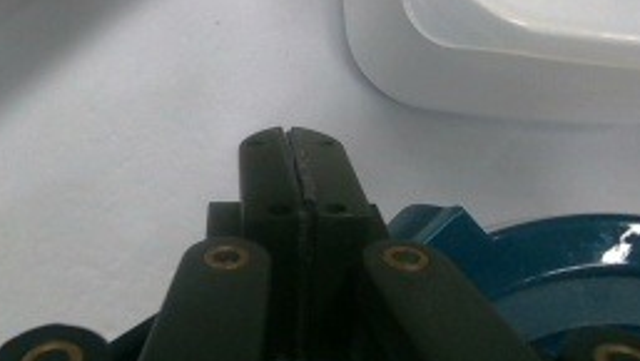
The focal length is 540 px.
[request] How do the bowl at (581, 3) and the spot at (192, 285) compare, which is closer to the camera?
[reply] spot at (192, 285)
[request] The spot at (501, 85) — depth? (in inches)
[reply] 5.4
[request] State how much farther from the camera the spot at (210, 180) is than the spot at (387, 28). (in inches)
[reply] 1.0
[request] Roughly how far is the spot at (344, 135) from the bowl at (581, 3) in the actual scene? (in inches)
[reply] 2.8
